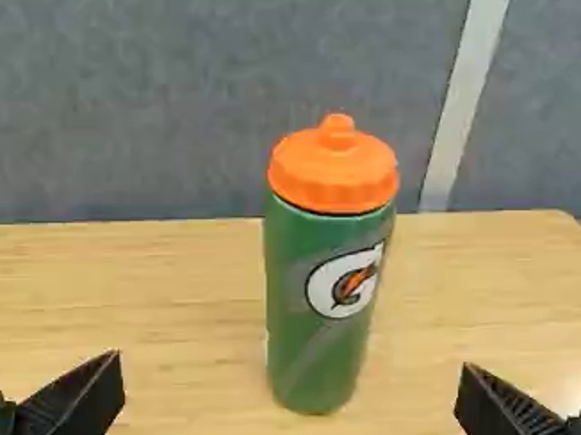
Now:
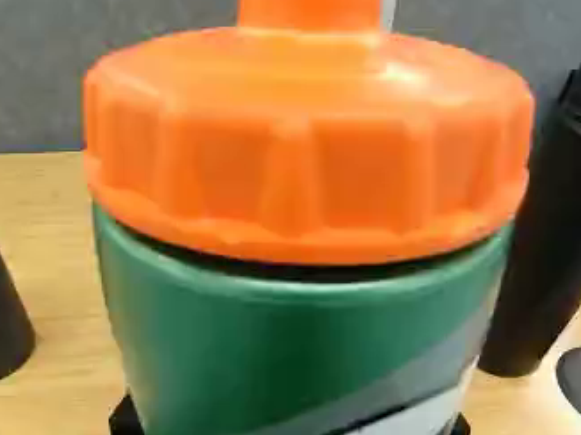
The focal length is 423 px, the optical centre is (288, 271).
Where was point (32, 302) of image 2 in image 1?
out of view
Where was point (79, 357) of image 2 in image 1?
out of view
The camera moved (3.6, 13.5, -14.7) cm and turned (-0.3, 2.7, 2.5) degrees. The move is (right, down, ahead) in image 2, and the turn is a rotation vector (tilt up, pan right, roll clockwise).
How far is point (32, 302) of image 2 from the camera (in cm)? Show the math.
Same point in image 1: out of view, so can't triangulate
Depth by eye: about 40.6 cm
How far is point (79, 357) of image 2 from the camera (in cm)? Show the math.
Same point in image 1: out of view, so can't triangulate
Depth by eye: about 35.9 cm
